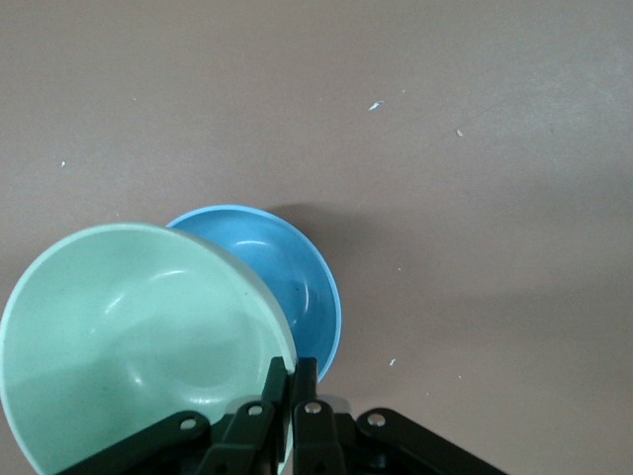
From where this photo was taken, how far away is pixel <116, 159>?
28.3 centimeters

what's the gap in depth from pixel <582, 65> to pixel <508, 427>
4.0 centimeters

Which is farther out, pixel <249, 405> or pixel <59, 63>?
pixel <59, 63>

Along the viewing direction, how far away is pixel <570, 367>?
26.1 centimeters

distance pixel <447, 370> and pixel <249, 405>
19.7 centimeters

